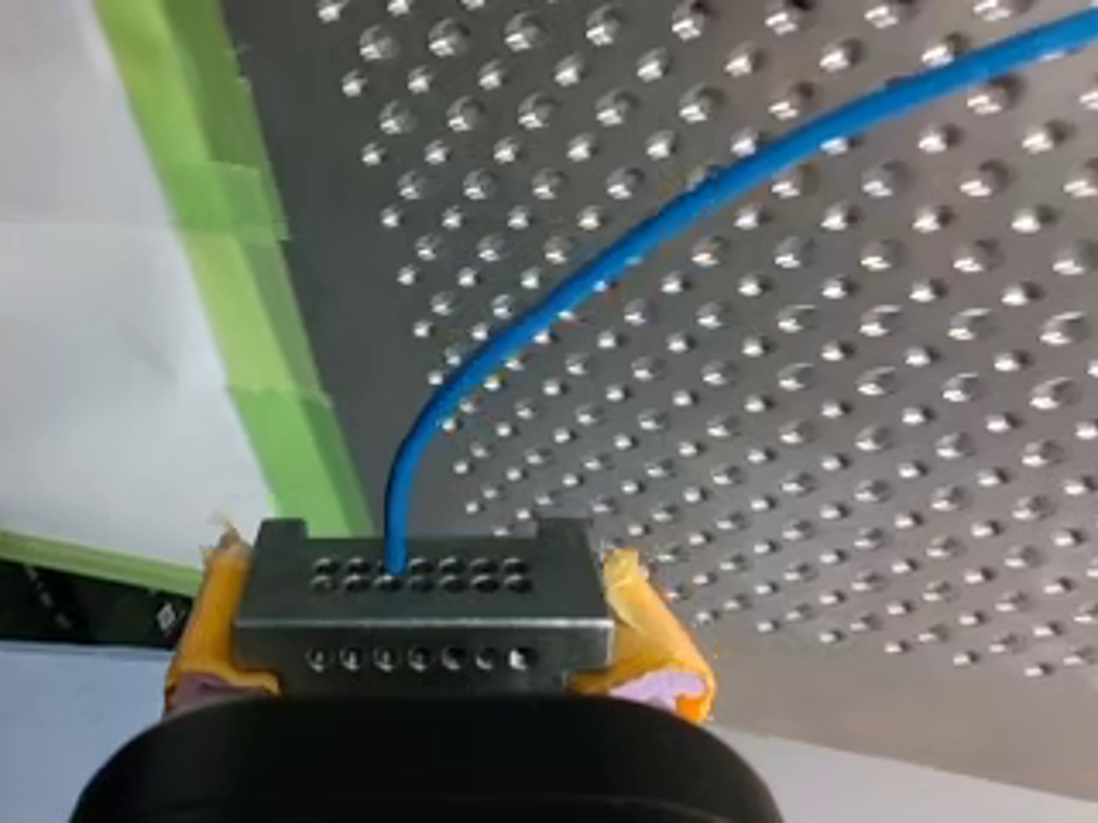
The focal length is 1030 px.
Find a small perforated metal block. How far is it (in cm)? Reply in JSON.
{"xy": [492, 622], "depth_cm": 11.1}
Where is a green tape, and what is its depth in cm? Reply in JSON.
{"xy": [87, 560], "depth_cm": 53.8}
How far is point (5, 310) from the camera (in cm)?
42.2
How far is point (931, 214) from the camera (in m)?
0.243
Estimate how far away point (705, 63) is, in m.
0.237
